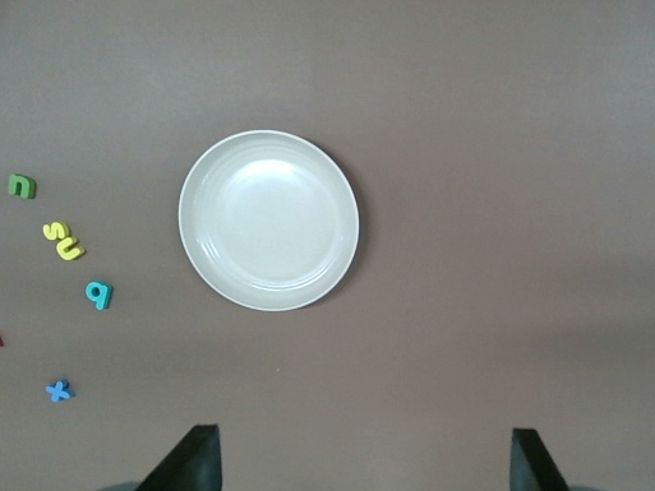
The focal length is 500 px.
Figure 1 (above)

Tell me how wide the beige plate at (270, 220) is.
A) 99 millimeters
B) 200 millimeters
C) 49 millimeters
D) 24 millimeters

B

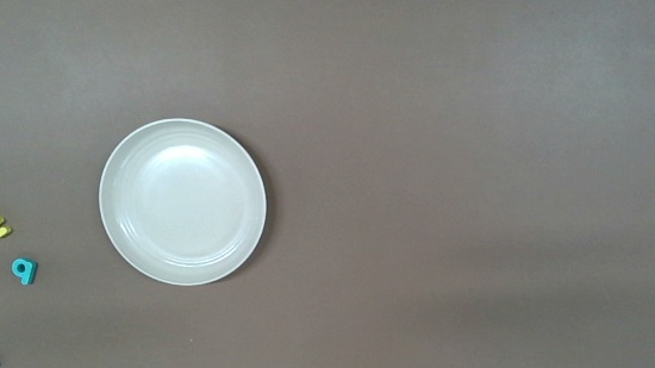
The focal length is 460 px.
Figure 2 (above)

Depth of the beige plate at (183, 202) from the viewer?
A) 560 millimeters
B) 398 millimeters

A

